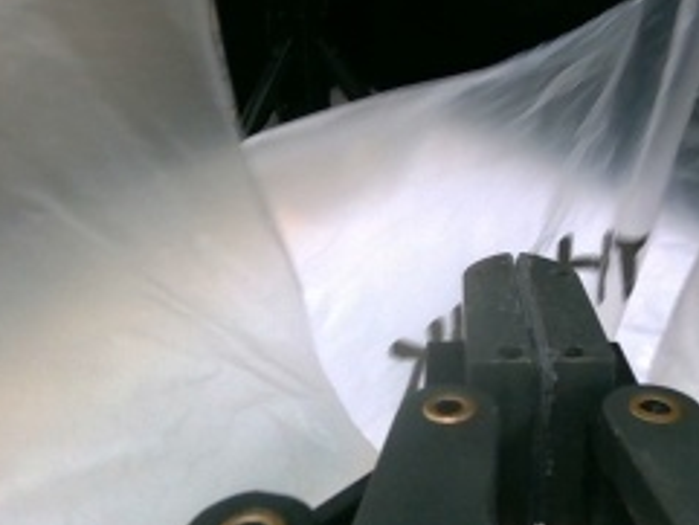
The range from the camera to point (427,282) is 18 in.
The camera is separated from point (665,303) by 17 in.
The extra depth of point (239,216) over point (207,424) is 5 in.
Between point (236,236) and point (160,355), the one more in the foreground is point (160,355).
